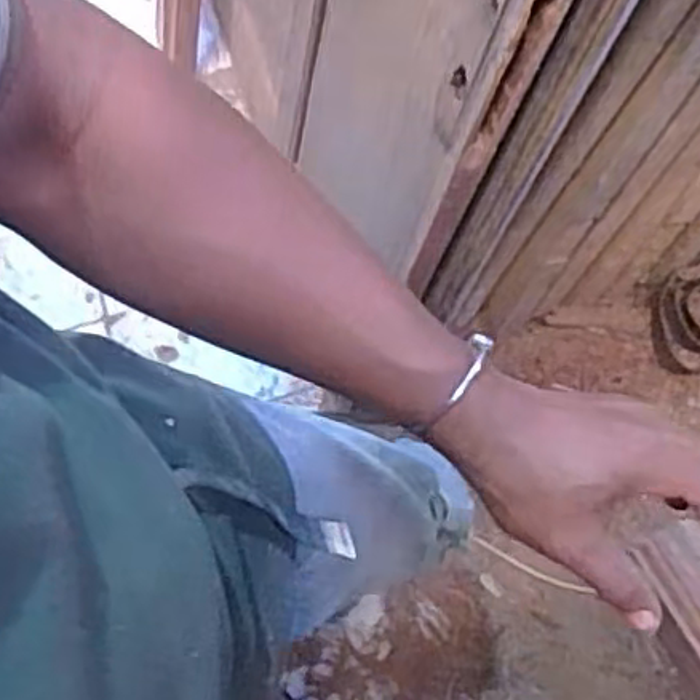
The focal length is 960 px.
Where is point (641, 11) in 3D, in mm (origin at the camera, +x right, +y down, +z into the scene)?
(240, -277, 788)

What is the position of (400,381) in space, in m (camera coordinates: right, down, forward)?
(0.022, 0.014, 0.417)

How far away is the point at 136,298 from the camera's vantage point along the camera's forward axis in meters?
0.407

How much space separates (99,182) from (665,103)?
2.191 ft

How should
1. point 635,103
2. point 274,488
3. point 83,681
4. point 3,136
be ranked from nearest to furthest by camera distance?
point 83,681 < point 3,136 < point 274,488 < point 635,103

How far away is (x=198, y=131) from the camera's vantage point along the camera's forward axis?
367 millimetres

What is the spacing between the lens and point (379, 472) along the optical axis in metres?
0.688

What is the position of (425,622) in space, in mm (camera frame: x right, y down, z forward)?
(104, 375, 1305)

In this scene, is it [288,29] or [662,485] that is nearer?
[662,485]

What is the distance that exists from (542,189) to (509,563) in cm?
54.7

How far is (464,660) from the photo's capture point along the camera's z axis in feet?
4.214

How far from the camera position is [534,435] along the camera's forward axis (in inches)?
17.00

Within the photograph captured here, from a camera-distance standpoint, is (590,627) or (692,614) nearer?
(692,614)

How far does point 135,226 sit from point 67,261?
0.038m

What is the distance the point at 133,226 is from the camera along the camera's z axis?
371 mm

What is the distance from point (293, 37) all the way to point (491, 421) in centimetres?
99.1

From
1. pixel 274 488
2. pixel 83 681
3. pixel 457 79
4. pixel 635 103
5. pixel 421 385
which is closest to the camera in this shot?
pixel 83 681

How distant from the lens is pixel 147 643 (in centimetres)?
34.3

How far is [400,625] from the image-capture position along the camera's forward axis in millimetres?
1307

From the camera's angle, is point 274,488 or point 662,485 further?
point 274,488

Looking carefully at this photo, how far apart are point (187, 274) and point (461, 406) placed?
0.131 m

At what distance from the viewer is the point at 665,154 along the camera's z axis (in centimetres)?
98.8

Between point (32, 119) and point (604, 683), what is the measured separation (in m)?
1.108
